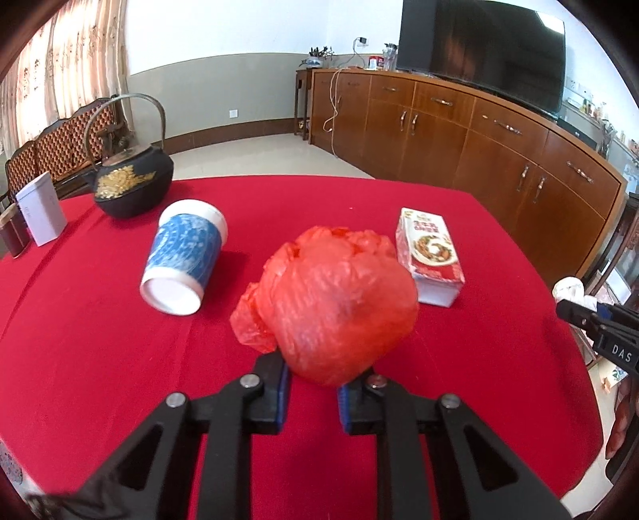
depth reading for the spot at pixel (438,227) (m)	0.234
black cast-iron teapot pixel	(131,184)
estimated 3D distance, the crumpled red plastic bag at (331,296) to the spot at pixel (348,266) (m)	0.011
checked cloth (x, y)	Checked cloth not visible.
